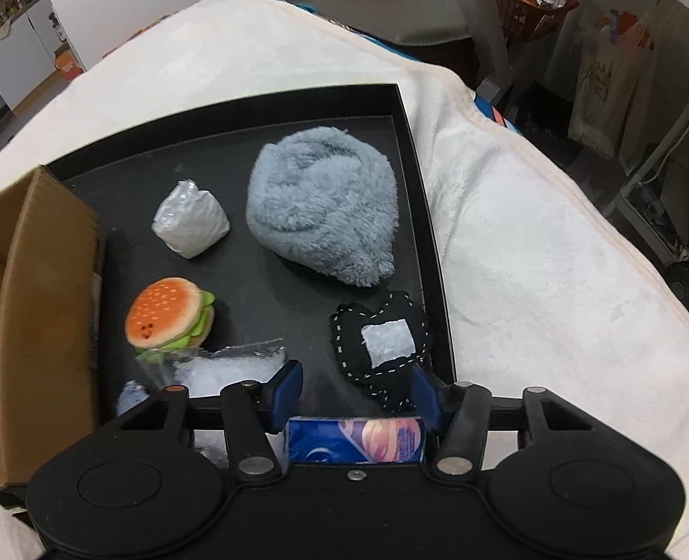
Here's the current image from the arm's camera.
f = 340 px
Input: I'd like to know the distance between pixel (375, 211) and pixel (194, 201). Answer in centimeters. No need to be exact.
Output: Somewhere around 11 centimeters.
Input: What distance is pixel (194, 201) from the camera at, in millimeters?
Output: The depth is 196 millimeters.
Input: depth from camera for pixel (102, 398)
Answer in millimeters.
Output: Estimated at 188 millimeters.
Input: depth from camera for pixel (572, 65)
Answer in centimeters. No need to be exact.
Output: Close to 48 centimeters.
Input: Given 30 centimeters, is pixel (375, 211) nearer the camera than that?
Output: Yes.
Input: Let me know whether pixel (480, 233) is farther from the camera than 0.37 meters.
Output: No.
